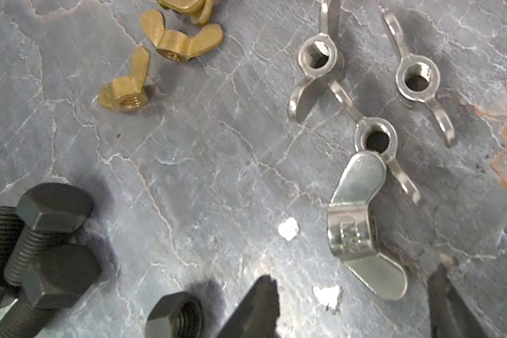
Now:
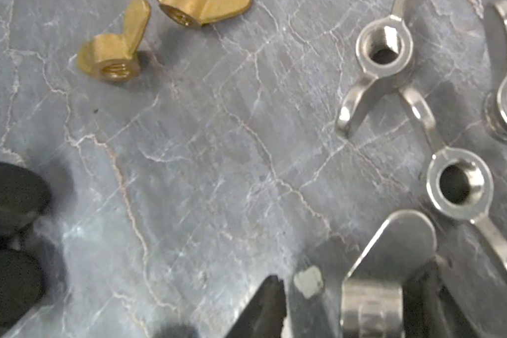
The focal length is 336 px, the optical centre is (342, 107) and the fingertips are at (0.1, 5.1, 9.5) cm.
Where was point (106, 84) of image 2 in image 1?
[123, 114]
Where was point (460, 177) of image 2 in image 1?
[385, 138]
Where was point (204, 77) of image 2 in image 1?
[196, 97]
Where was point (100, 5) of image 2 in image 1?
[110, 56]
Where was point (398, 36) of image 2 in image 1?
[327, 47]
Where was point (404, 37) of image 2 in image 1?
[330, 47]
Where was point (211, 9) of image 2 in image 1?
[194, 46]
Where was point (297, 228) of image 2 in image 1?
[276, 193]
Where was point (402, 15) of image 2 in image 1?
[327, 32]
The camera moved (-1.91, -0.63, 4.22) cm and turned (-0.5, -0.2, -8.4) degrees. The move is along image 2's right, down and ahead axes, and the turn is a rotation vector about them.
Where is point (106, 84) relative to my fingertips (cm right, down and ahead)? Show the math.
Match in image 1: (123, 114)
Lens distortion: small
Corrected for the turn = (123, 114) rotated by (0.5, 0.2, 8.4) degrees = (126, 79)
Parallax in x = 126 − 106 = 20 px
Pixels from centre = 126 − 342 = -216 px
Depth = (focal length × move right − pixels from centre × move ahead) / parallax = (336 × (-1.91) − (-216) × 4.22) / 20 = (-641.76 − (-911.52)) / 20 = 269.76 / 20 = 13.5 cm
Right of the camera = (x − centre x) × depth / focal length = (106 − 342) × 13.5 / 336 = -9.5 cm
Down from the camera = (y − centre y) × depth / focal length = (84 − 107) × 13.5 / 336 = -0.9 cm
From the fingertips = (right, down, depth) − fingertips = (-9.5, -0.9, 13.5) − (0.1, 5.1, 9.5) = (-9.6, -6.0, 4.0) cm
Would closing now pinch that exact spot? no
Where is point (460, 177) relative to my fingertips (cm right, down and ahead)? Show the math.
Match in image 1: (385, 138)
Lens distortion: small
Corrected for the turn = (385, 138) rotated by (0.5, 0.2, 8.4) degrees = (381, 141)
Parallax in x = 381 − 460 = -79 px
Pixels from centre = 381 − 342 = 39 px
Depth = (focal length × move right − pixels from centre × move ahead) / parallax = (336 × (-1.91) − 39 × 4.22) / (-79) = (-641.76 − 164.58) / (-79) = -806.34 / (-79) = 10.2 cm
Right of the camera = (x − centre x) × depth / focal length = (460 − 342) × 10.2 / 336 = 3.6 cm
Down from the camera = (y − centre y) × depth / focal length = (177 − 107) × 10.2 / 336 = 2.1 cm
From the fingertips = (right, down, depth) − fingertips = (3.6, 2.1, 10.2) − (0.1, 5.1, 9.5) = (3.5, -3.0, 0.7) cm
Would closing now pinch that exact spot? no
